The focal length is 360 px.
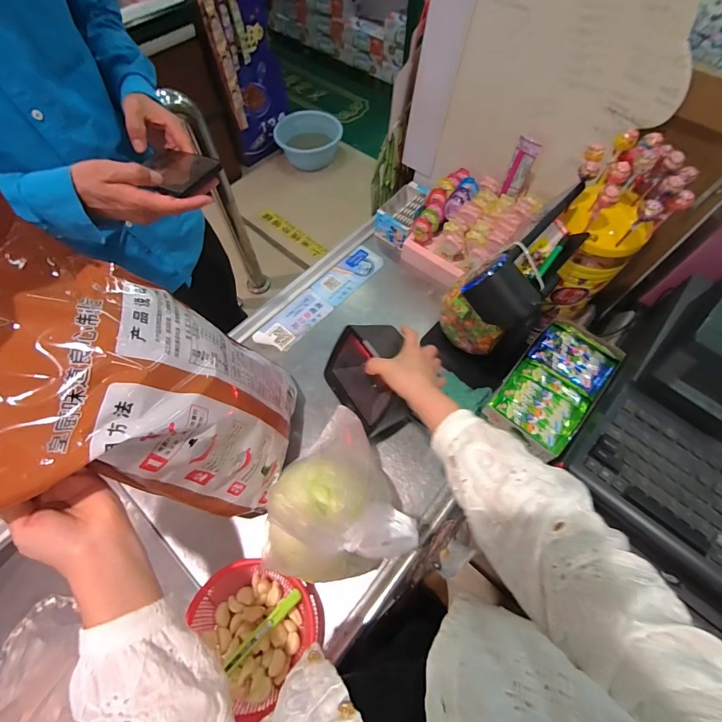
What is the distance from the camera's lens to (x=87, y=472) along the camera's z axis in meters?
0.346

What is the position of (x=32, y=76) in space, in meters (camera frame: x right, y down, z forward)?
(-0.430, -0.372, 0.466)

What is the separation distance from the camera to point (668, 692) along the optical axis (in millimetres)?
188

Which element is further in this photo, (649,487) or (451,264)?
(451,264)

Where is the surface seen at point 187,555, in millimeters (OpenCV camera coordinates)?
(-266, 298, 548)

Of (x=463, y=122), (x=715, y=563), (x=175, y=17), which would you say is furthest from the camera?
(x=175, y=17)

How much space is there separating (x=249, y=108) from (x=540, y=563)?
2.394 meters

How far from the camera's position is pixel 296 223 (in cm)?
222.8

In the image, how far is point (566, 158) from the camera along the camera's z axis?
0.615 meters

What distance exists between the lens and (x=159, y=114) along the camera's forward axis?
51.7 centimetres

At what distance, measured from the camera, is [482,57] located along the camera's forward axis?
1.993ft

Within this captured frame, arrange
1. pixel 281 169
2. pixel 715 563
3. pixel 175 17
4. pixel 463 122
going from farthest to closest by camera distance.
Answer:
1. pixel 281 169
2. pixel 175 17
3. pixel 463 122
4. pixel 715 563

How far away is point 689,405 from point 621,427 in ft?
0.278

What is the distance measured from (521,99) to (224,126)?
5.968 feet

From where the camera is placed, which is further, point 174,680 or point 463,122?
point 463,122

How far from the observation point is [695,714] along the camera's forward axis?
0.178 meters

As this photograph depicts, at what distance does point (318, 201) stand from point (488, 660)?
91.96 inches

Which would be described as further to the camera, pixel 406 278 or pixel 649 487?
pixel 406 278

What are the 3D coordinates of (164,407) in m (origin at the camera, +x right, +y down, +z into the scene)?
(-0.193, 0.046, 0.350)

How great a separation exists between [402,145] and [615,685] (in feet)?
2.988

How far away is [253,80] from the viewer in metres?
1.880

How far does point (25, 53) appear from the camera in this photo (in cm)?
45.3

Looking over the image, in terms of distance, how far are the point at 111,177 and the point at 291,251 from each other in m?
1.657
